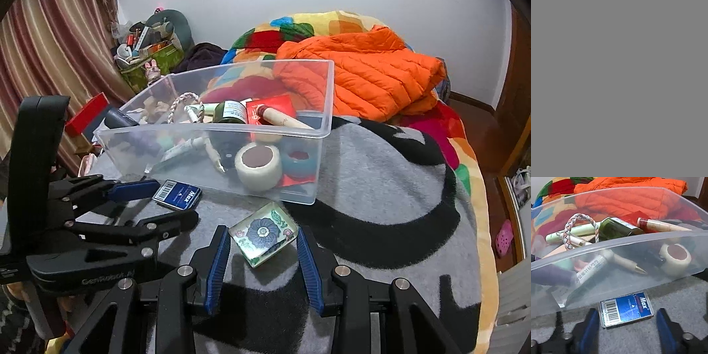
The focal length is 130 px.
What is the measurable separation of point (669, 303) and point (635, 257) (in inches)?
2.84

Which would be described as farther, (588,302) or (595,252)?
(588,302)

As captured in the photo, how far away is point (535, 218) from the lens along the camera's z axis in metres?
0.177

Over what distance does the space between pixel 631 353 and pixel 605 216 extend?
0.210 m

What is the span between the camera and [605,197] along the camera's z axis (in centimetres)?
19.4

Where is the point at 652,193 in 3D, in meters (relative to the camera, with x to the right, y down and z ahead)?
(0.058, -0.137, 0.208)

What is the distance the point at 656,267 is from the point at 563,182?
762 mm

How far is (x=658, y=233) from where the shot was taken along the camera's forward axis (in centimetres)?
8.7

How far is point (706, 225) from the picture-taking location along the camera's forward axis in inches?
5.41

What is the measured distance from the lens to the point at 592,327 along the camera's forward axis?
9.4 cm

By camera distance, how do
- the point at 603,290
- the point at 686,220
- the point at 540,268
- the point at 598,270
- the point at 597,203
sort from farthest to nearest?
the point at 597,203
the point at 686,220
the point at 603,290
the point at 598,270
the point at 540,268

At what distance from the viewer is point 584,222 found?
0.212 metres

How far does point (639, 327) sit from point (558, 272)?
3.43 inches

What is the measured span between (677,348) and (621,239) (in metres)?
0.079

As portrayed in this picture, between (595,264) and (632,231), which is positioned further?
(632,231)

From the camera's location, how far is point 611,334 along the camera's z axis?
0.108m

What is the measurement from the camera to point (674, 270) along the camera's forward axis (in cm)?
12.6

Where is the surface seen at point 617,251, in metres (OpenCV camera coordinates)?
(-0.001, -0.009, 0.084)

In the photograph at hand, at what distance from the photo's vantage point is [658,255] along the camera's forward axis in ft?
0.324

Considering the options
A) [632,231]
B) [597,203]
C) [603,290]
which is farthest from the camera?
[597,203]

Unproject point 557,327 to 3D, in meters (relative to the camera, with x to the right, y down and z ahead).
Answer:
(-0.068, 0.063, 0.113)

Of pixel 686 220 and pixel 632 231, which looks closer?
pixel 632 231

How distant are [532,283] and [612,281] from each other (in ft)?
0.219
